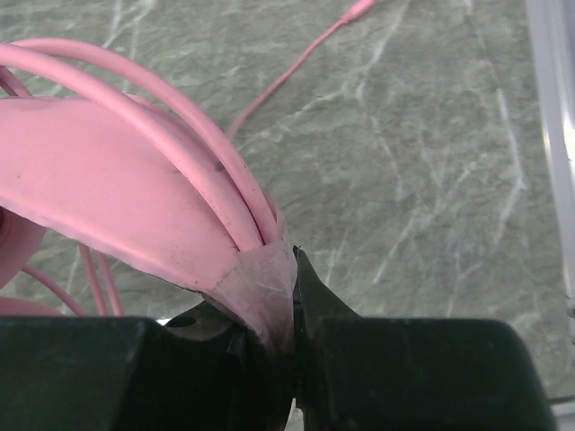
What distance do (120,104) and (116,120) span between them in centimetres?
1.0

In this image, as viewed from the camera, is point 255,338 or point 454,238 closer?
point 255,338

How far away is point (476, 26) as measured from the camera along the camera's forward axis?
0.348 m

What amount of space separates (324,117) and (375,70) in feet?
0.225

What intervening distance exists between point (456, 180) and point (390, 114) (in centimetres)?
9.2

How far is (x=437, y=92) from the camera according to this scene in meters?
0.344

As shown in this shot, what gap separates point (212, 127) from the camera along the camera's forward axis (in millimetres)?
94

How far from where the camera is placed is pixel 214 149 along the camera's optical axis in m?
0.093

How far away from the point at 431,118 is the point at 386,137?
4.9cm

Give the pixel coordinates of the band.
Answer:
(207,153)

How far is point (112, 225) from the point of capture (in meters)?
0.077

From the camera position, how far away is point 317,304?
0.286 feet

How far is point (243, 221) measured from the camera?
0.088 meters

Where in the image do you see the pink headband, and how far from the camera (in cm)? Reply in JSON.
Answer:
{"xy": [135, 193], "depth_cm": 8.3}

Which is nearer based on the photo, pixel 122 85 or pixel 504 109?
pixel 122 85

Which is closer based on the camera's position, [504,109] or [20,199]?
[20,199]

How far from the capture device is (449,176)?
13.51 inches

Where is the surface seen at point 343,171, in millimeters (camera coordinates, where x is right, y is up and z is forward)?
(47, 40, 337)

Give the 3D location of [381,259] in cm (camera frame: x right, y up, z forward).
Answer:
(8.3, -4.4, 33.8)
